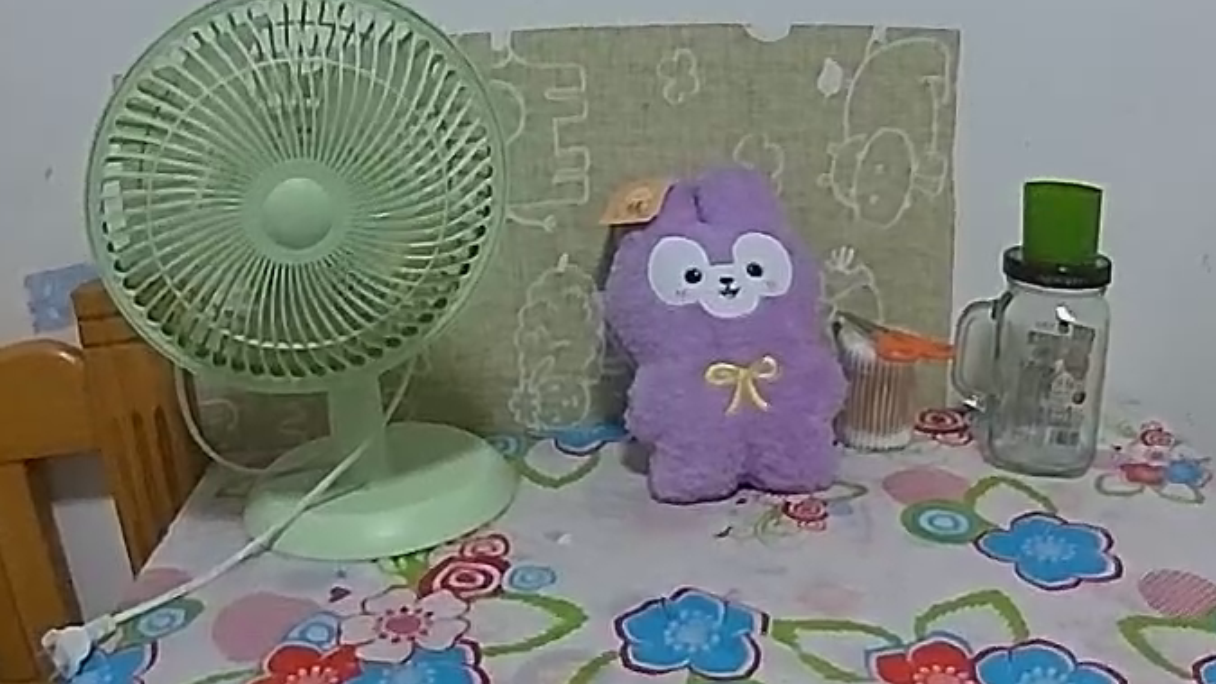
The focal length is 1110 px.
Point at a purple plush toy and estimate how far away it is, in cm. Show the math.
Position in the image: (715, 293)
Endpoints: (631, 356), (822, 317)
Span in pixels = √((822 − 631)² + (356 − 317)²) = 195 px
Real span ≈ 12.4 cm
Depth = focal length × real span ÷ span in pixels = 1110 × 12.4 ÷ 195 = 70.6 cm
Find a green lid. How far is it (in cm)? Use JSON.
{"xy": [1056, 210], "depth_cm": 63.9}
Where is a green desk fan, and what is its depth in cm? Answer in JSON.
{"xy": [294, 161], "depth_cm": 49.9}
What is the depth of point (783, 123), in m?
0.737
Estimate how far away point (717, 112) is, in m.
0.730
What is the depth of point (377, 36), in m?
0.496
